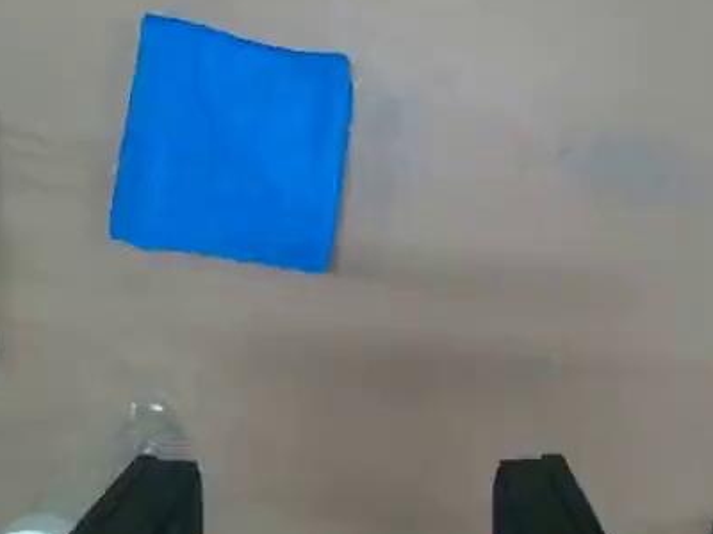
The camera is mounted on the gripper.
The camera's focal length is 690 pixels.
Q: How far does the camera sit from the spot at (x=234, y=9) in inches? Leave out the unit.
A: 22.7
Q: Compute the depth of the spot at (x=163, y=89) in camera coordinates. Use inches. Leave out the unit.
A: 22.2
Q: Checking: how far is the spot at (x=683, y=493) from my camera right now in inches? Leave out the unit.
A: 25.2
